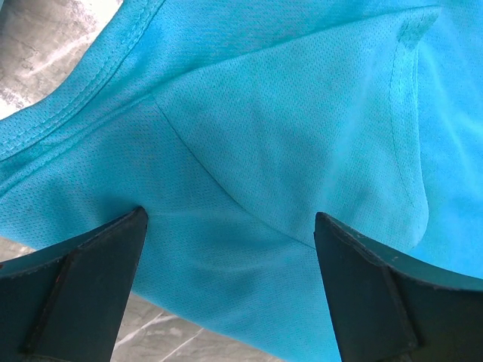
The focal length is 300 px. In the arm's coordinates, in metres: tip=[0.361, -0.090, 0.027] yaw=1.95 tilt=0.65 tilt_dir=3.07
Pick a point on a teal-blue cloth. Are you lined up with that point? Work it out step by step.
Teal-blue cloth: pixel (237, 118)
Going straight down, the gripper lands at: (221, 208)
Error right in the image ≈ 0.008 m
Error up in the image ≈ 0.048 m
Image right, in the arm's axes = (cos(yaw), sin(yaw)) = (cos(1.95), sin(1.95)) = (-0.370, 0.929)
Image up, in the arm's axes = (-sin(yaw), cos(yaw)) = (-0.929, -0.370)
Move = error right × image right + error up × image up = 0.008 × (-0.370, 0.929) + 0.048 × (-0.929, -0.370) = (-0.048, -0.010) m
Target = tip + move = (0.361, -0.090) + (-0.048, -0.010) = (0.313, -0.100) m
Length of the move = √((-0.048)² + (-0.010)²) = 0.049 m
Lined up (within 0.02 m)? 0.049 ≥ 0.02, so no
